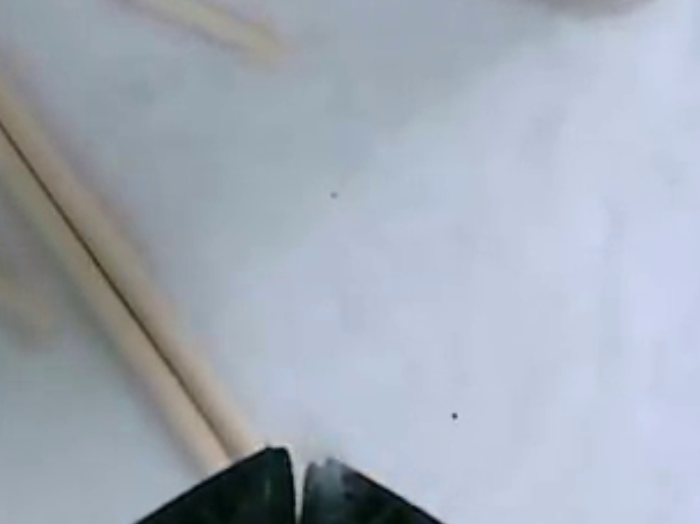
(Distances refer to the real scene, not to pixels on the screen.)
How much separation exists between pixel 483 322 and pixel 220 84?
0.062 metres

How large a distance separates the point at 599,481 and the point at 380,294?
0.164 feet

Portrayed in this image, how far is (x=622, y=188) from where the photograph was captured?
0.183 m

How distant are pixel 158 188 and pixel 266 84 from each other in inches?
1.03

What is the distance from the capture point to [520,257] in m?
0.183

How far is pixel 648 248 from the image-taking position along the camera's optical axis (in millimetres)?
183

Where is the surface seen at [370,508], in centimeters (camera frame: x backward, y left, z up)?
(-12.4, -0.3, -3.0)

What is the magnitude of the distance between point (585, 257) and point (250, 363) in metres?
0.061

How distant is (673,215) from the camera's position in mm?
183

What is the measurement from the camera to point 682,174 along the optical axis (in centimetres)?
18.3

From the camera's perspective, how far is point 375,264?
18.3cm

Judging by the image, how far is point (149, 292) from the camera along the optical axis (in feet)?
0.599

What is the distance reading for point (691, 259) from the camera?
0.182 metres

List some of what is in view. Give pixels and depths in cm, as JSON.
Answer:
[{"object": "twin stick", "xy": [45, 185], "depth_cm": 18.5}]

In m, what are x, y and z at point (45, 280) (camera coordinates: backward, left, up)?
(-0.184, 0.054, -0.003)
